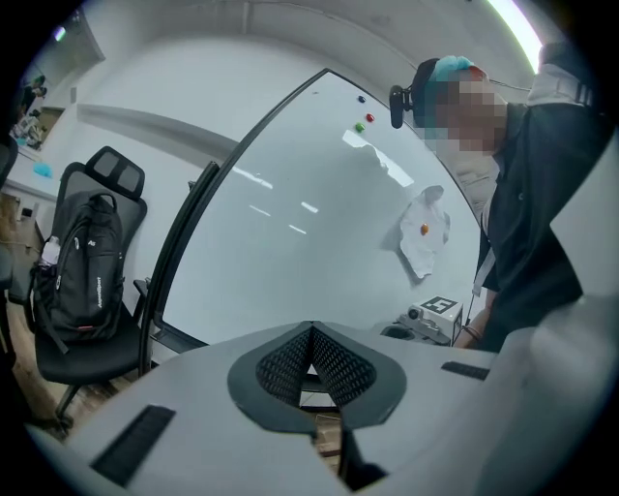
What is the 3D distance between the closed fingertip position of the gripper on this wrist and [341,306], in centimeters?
20.4

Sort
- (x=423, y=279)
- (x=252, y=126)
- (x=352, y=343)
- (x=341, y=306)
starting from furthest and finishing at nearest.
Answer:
1. (x=252, y=126)
2. (x=423, y=279)
3. (x=341, y=306)
4. (x=352, y=343)

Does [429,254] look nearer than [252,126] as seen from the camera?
Yes

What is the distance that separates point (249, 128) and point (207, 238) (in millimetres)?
751

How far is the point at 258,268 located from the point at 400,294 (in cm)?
36.0

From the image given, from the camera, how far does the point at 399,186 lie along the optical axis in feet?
1.183

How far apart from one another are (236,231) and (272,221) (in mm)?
67

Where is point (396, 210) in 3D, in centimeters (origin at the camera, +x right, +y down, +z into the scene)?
(23.0, -10.3, 34.9)

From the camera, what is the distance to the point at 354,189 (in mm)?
313

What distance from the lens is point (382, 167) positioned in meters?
0.345

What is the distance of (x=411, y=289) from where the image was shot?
1.177 feet

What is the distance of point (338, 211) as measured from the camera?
299 millimetres

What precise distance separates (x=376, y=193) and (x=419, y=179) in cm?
23.0

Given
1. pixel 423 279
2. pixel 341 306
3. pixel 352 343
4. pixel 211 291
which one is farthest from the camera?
pixel 423 279

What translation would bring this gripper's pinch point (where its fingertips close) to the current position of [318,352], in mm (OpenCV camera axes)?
(-2, 22, -16)

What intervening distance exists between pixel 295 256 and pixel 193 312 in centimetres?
21.7

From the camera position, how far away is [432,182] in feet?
1.390

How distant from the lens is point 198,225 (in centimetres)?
22.0

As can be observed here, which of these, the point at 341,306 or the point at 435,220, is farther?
the point at 435,220

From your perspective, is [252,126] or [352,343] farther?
[252,126]

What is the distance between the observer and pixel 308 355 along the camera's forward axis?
95 millimetres

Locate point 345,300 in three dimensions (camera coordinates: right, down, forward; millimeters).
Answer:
(77, 110, 296)

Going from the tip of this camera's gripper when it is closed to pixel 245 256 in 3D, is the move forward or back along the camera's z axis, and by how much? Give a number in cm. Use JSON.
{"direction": "forward", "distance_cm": 13.4}

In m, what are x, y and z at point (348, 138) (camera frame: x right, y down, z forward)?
(0.101, -0.290, 0.319)

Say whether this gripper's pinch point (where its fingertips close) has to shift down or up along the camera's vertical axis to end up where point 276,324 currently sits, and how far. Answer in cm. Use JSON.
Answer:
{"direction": "down", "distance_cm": 8.8}

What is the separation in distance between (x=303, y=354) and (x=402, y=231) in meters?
0.376

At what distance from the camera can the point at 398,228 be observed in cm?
34.9
